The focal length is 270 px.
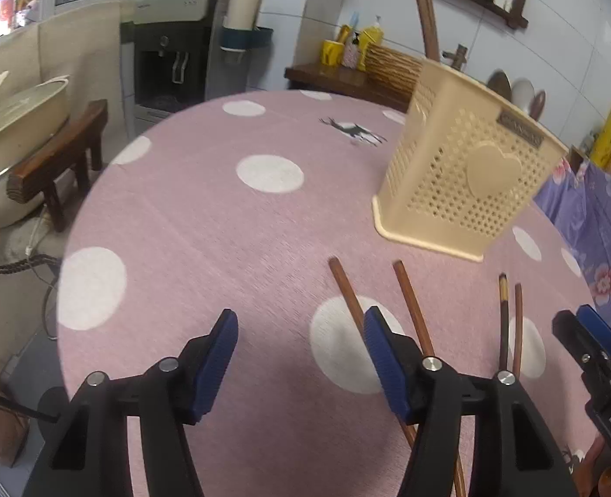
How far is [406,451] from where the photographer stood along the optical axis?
11.6 centimetres

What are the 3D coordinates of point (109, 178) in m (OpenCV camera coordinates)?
(-0.200, -0.070, 0.213)

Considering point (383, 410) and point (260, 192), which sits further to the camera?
point (260, 192)

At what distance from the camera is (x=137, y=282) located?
0.154 metres

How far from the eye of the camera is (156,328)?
0.138 metres

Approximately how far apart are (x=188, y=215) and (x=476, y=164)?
0.231m

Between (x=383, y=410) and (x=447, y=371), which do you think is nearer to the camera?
(x=447, y=371)

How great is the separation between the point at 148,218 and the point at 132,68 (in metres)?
0.834

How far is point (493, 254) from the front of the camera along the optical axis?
0.259 metres

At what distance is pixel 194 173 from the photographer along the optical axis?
0.791 feet

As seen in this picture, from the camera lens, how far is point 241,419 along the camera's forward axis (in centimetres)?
11.7

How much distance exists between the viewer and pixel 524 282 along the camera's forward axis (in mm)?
240

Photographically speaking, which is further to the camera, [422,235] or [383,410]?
[422,235]

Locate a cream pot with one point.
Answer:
(9, 125)

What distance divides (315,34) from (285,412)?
1075mm

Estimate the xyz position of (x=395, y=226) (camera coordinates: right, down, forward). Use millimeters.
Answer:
(80, -19, 227)

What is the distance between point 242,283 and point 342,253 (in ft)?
0.270

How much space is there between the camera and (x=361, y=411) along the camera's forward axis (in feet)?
0.431
